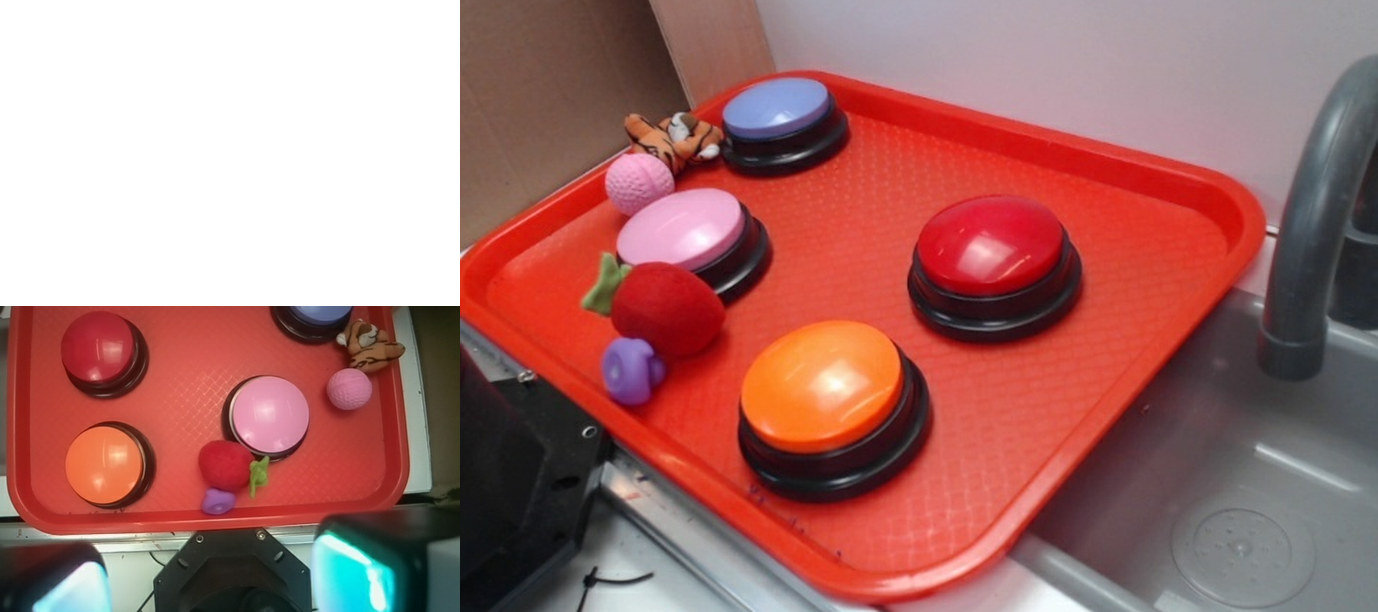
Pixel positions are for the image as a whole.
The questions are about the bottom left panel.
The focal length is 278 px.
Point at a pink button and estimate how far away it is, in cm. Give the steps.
Pixel: (270, 415)
Endpoints: (236, 390), (301, 440)
Span in pixels = √((301 - 236)² + (440 - 390)²) = 82 px
Physical span ≈ 7.6 cm
Depth = focal length · physical span / span in pixels = 278 · 7.6 / 82 = 25.8 cm
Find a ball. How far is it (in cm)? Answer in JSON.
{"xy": [349, 390], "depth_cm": 26.3}
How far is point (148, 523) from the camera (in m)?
0.267
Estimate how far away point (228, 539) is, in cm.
26.3
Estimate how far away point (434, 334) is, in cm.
28.0
